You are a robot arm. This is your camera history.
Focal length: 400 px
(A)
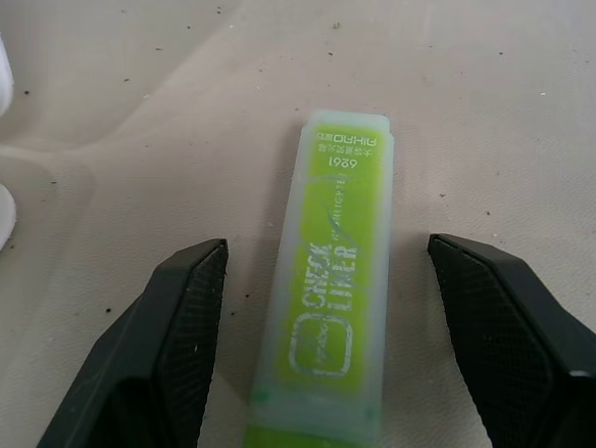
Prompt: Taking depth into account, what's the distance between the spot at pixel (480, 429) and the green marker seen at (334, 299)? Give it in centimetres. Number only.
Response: 4.0

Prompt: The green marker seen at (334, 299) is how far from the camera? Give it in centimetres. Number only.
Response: 8.3

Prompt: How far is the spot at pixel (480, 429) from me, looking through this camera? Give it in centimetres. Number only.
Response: 8.2

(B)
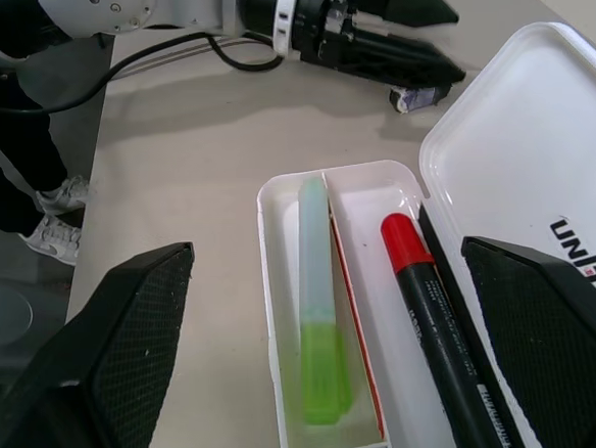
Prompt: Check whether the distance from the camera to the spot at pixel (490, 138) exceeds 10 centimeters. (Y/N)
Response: Y

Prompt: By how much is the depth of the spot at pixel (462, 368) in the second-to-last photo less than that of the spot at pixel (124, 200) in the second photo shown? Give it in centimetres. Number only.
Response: 15.9

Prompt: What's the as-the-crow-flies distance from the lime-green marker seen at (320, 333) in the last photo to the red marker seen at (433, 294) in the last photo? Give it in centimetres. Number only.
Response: 5.3

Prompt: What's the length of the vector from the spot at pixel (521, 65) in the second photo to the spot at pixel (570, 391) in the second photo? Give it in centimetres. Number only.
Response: 15.1

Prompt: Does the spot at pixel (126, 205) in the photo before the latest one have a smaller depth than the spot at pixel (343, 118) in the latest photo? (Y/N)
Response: Y

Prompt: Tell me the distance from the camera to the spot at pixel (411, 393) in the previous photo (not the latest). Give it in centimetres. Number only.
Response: 8.6

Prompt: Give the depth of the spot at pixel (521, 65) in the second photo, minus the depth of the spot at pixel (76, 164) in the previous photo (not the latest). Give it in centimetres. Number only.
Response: 5.0

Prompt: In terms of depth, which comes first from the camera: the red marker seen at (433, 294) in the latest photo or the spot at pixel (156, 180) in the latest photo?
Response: red marker seen at (433, 294) in the latest photo

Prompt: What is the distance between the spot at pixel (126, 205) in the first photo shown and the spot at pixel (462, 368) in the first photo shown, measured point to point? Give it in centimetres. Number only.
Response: 9.4

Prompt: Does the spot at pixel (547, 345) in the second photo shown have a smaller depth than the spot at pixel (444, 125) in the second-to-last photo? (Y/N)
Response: Y

